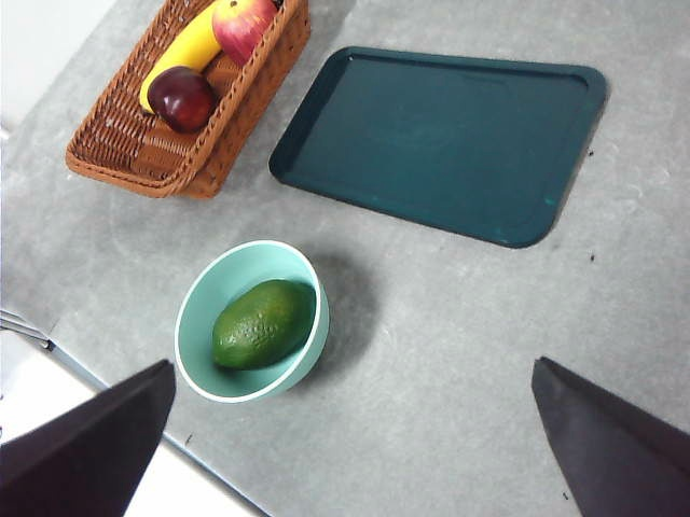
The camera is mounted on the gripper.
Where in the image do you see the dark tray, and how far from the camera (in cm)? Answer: (x=443, y=140), 40.9cm
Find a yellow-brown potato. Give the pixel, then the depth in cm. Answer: I don't see the yellow-brown potato anywhere in the frame.
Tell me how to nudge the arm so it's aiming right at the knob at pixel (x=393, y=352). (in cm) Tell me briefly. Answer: No knob in view, so I can't say.
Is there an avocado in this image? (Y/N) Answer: Y
